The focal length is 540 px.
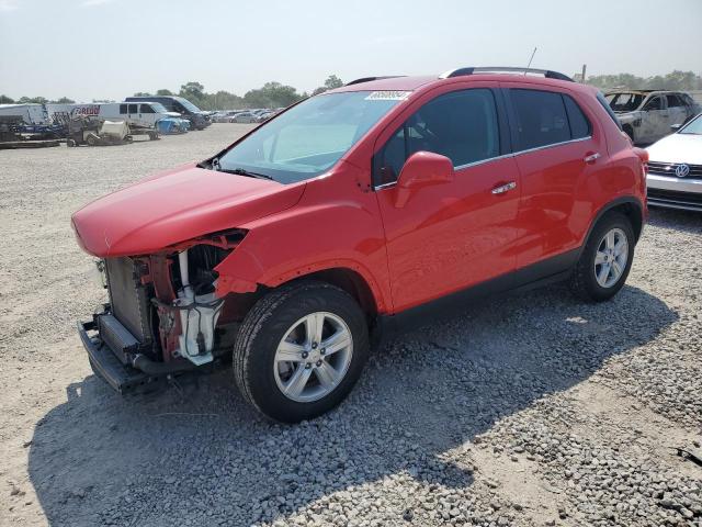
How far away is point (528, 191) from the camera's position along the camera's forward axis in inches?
153

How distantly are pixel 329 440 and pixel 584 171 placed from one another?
2885 millimetres

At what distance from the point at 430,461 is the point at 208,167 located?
2588 millimetres

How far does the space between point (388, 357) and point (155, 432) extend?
167 centimetres

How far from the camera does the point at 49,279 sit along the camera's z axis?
5.76 metres

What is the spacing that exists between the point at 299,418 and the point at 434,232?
1407 millimetres

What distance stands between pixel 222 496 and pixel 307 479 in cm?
43

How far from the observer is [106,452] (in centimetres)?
305

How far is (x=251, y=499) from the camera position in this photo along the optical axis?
265cm

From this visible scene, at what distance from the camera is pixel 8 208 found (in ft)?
31.5

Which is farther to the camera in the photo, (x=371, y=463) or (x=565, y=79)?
(x=565, y=79)

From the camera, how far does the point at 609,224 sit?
4609mm

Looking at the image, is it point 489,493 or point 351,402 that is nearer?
point 489,493

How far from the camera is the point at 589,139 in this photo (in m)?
4.37

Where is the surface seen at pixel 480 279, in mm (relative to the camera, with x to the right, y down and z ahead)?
(916, 112, 3795)

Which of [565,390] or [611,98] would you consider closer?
[565,390]

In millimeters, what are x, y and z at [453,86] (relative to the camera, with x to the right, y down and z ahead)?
(697, -1205, 3662)

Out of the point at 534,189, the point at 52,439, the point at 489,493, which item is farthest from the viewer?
the point at 534,189

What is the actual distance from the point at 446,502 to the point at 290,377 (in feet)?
3.65

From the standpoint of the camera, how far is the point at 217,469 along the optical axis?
287 centimetres

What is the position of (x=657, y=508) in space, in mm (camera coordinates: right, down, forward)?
(1440, 1151, 2529)

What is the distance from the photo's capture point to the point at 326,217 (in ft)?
9.82

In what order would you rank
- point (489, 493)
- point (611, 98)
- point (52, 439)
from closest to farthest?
point (489, 493) → point (52, 439) → point (611, 98)
